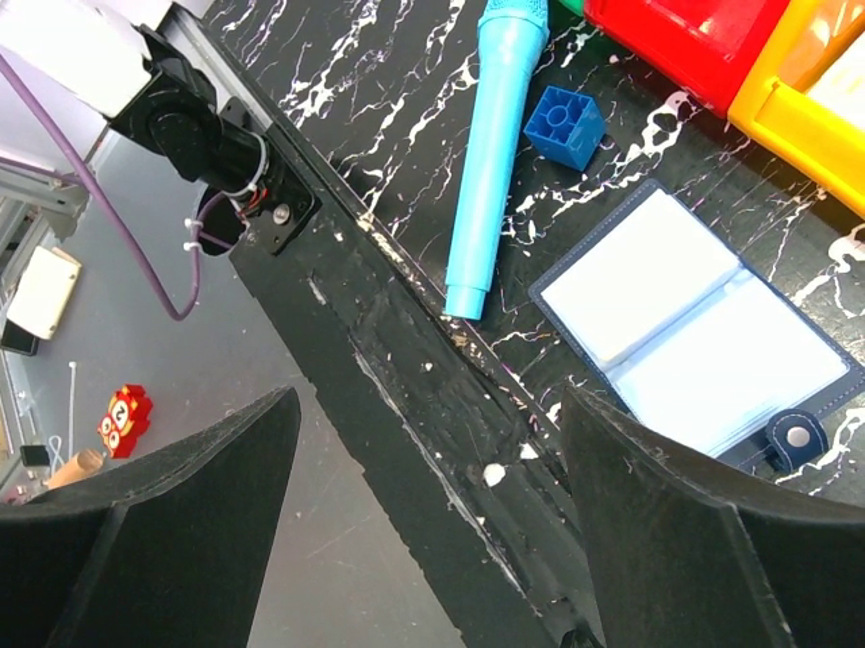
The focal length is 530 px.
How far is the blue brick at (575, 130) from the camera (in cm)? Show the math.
Actual size ≈ 4.7 cm
Opposite edges: (534, 110), (599, 142)
Size in pixels = √((599 - 534)² + (142 - 110)²) = 72 px
Depth = focal length · actual size / size in pixels = 530 · 4.7 / 72 = 34.6 cm
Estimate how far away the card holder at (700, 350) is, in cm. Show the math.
Actual size ≈ 17.2 cm
Opposite edges: (581, 241), (817, 454)
Size in pixels = √((817 - 581)² + (454 - 241)²) = 318 px
Depth = focal length · actual size / size in pixels = 530 · 17.2 / 318 = 28.7 cm
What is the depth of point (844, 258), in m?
0.271
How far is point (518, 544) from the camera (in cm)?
33.7
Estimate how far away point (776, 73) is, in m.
0.254
